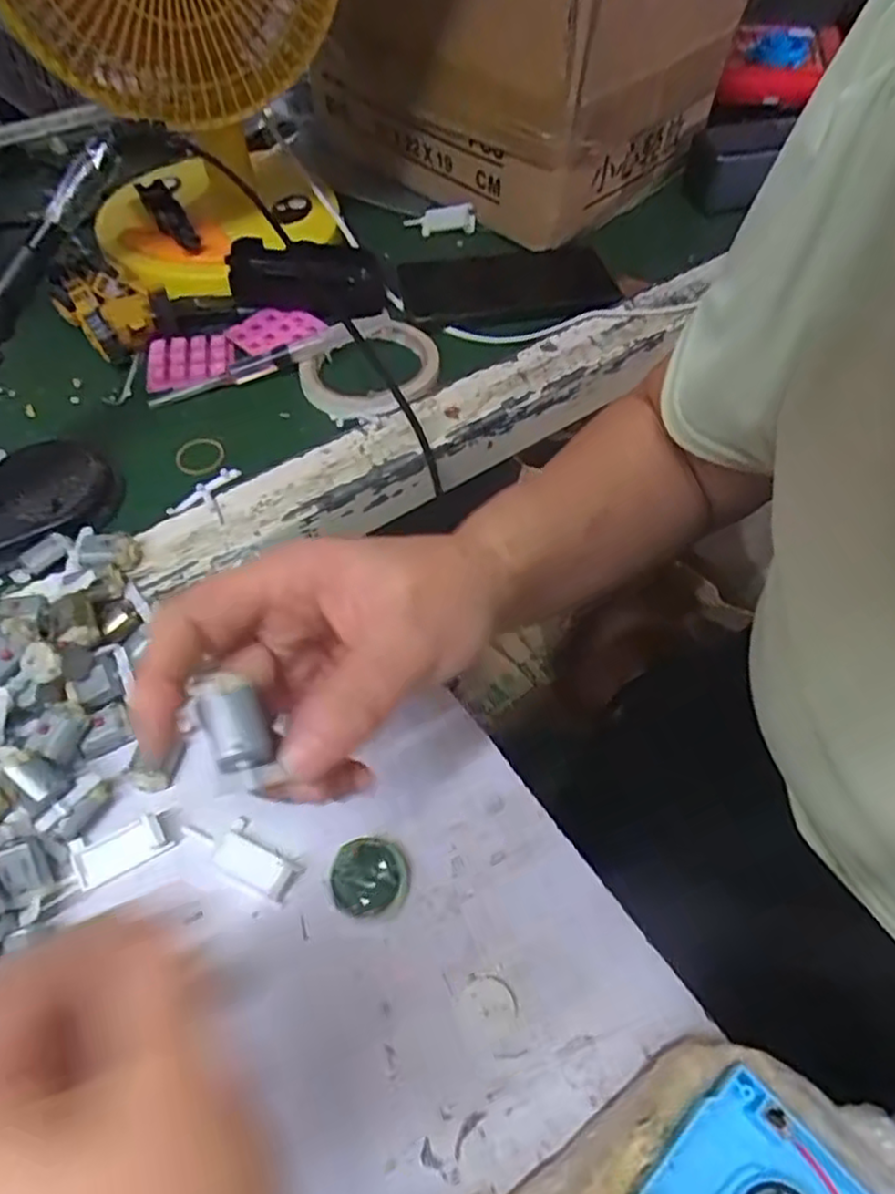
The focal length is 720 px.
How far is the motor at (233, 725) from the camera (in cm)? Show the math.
Endpoints: (213, 672), (259, 792)
Actual span ≈ 3.7 cm
Span in pixels = √((259 − 213)² + (792 − 672)²) = 129 px
Distance from the camera = focal length × actual span / span in pixels = 720 × 3.7 / 129 = 20.7 cm
